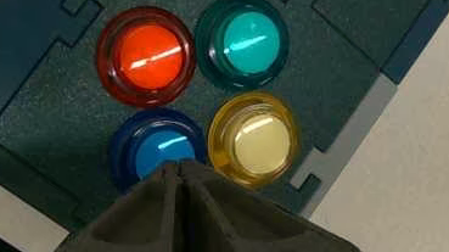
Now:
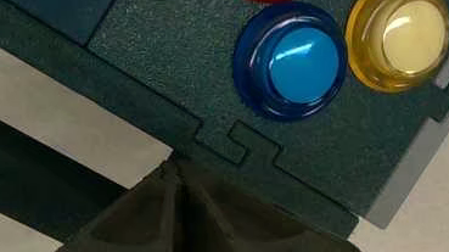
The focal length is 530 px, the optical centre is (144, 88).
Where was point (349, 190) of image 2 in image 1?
hidden
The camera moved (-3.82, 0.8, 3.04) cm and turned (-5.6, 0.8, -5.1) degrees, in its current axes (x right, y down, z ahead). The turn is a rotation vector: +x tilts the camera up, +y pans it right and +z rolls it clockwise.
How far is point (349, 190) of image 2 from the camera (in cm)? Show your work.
Match in image 1: hidden, so can't triangulate
Estimated depth ≈ 15.9 cm
